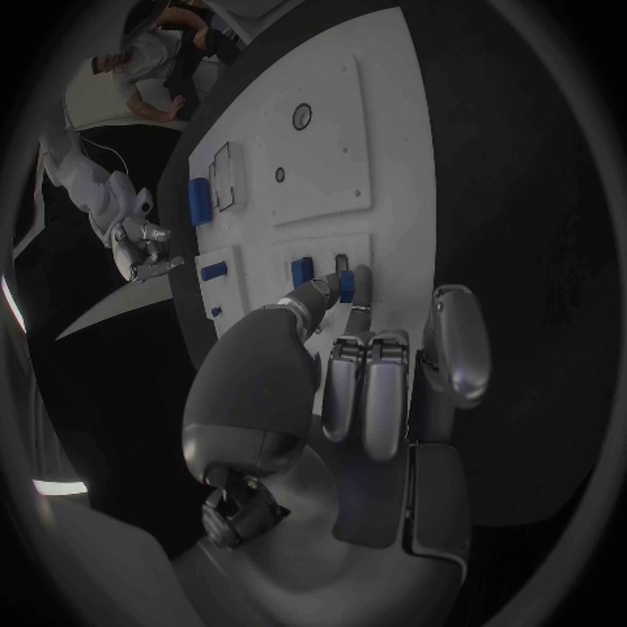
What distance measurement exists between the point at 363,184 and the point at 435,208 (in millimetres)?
56

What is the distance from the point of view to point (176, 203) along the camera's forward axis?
0.333 metres

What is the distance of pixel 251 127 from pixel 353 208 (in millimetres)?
160

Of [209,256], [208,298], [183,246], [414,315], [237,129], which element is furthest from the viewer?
[183,246]

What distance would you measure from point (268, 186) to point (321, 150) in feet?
0.224

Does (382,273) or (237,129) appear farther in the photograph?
(237,129)

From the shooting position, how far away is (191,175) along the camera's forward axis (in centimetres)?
25.6

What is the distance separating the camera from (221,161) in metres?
0.179

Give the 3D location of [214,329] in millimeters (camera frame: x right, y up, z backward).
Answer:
(-235, -29, -375)

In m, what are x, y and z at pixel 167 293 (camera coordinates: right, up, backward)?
(-1.272, 0.143, -1.216)

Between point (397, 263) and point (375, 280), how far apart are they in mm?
23

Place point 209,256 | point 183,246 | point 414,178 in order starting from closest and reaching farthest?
point 414,178, point 209,256, point 183,246

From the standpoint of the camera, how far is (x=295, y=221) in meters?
0.171

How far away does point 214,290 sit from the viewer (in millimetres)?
282

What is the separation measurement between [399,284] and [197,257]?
1.110 ft

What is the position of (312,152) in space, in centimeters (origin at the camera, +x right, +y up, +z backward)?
(-0.3, 11.2, -13.1)

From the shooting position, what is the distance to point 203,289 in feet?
1.026

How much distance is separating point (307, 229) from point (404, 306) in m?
0.106

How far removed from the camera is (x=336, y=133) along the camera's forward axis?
11.6 cm

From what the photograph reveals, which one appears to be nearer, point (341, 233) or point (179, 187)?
point (341, 233)

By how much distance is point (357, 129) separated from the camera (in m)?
0.108

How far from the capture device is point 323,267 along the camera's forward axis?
0.161 metres
